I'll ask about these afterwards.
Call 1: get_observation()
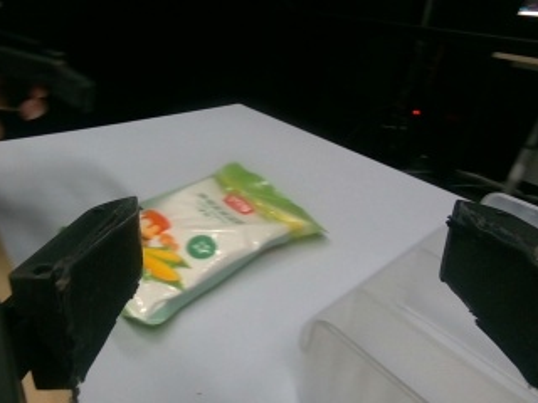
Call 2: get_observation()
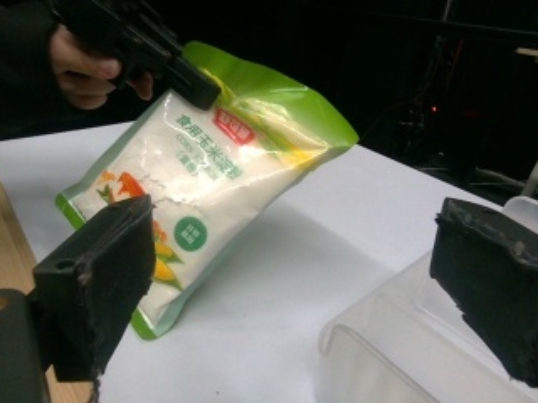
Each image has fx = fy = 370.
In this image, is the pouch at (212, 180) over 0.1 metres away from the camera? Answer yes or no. Yes
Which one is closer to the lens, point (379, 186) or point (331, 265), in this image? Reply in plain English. I'd say point (331, 265).
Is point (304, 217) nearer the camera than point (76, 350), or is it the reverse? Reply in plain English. Point (76, 350) is in front.
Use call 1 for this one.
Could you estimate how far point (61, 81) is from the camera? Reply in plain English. Maybe 0.286 metres.
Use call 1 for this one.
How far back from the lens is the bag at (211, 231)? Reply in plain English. Depth: 0.324 metres.
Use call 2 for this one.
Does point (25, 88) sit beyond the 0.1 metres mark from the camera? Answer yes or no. Yes
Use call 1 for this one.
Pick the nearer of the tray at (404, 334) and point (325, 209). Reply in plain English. The tray at (404, 334), by the look of it.
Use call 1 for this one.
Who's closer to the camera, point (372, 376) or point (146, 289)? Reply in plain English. Point (372, 376) is the nearer one.
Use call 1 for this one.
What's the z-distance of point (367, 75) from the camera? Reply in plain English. Depth: 1.579 metres.
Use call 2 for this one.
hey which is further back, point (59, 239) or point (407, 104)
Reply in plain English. Point (407, 104), by depth.
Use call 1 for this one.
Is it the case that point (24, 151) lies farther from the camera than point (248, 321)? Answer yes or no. Yes
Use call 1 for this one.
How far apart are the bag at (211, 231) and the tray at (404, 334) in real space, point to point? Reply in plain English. Straight line: 0.177 metres.
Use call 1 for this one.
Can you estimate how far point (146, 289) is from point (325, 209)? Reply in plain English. Roughly 0.242 metres in a straight line.
